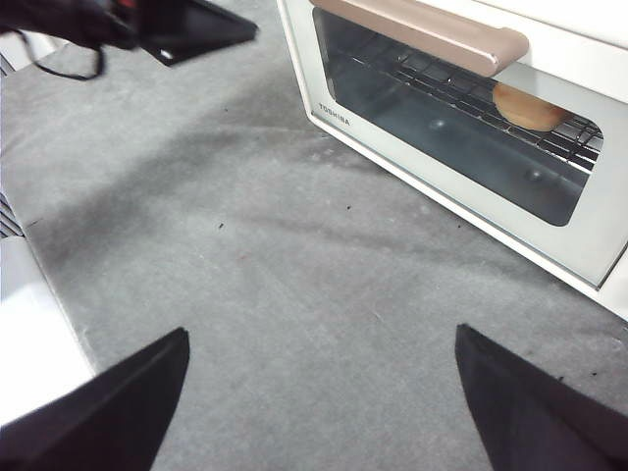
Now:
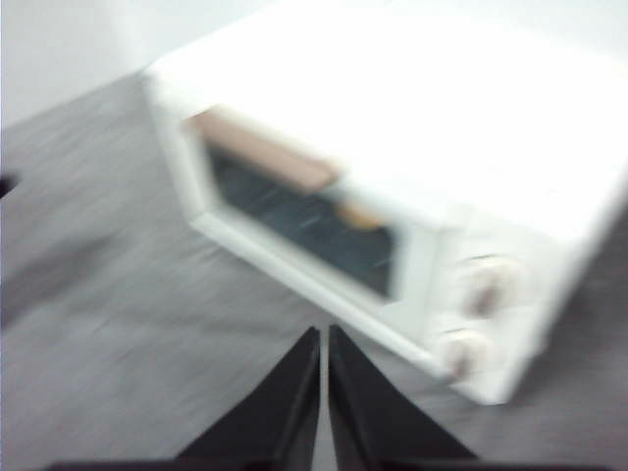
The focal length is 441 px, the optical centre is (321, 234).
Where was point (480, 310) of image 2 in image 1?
out of view
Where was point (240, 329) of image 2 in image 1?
[364, 239]
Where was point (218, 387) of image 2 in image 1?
[341, 298]
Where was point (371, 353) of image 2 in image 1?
[519, 282]
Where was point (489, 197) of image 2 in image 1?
out of view
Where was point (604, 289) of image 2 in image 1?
out of view
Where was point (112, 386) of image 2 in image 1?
[234, 286]
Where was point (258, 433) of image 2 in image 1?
on the gripper
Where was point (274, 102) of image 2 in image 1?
out of view
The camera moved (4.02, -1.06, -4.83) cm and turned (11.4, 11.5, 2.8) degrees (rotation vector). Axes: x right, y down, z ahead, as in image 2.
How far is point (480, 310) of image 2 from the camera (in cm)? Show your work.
Match in image 1: out of view, so can't triangulate
Depth ≈ 26.0 cm
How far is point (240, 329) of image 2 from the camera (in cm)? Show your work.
Match in image 1: (364, 239)
Lens distortion: small
With the camera's turn undone = (364, 239) rotated by (-11.4, -11.5, -2.8) degrees = (277, 328)
Disparity in x = 277 - 240 = 37 px
Pixels from centre = 277 - 321 = -44 px
Depth = (focal length * move right - pixels from centre * move ahead) / disparity = (441 * 4.02 - (-44) * (-4.83)) / 37 = (1772.82 - 212.52) / 37 = 1560.3 / 37 = 42.2 cm
